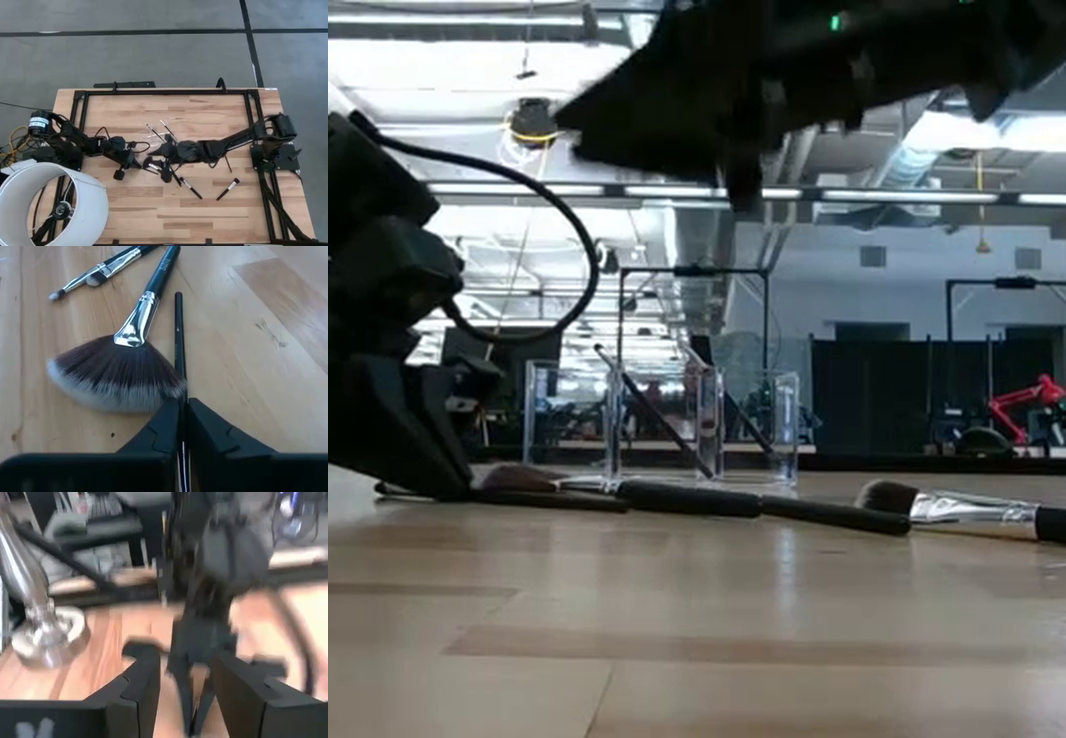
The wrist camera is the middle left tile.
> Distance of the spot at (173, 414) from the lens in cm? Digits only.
8.6
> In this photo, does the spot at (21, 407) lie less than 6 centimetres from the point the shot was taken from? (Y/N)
N.
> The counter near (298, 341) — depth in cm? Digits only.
13.9
